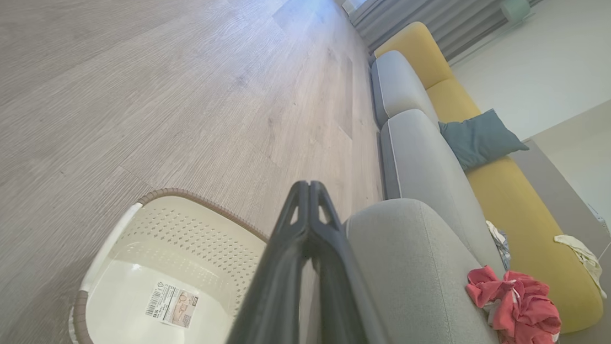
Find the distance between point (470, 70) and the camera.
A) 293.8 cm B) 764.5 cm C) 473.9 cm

A

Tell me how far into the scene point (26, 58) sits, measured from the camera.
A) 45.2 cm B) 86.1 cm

A

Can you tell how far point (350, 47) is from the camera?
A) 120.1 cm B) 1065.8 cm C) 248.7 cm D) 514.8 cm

C

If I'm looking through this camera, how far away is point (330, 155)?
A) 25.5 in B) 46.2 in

B

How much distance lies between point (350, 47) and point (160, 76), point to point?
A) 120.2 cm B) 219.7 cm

B

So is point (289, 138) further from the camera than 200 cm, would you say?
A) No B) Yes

A

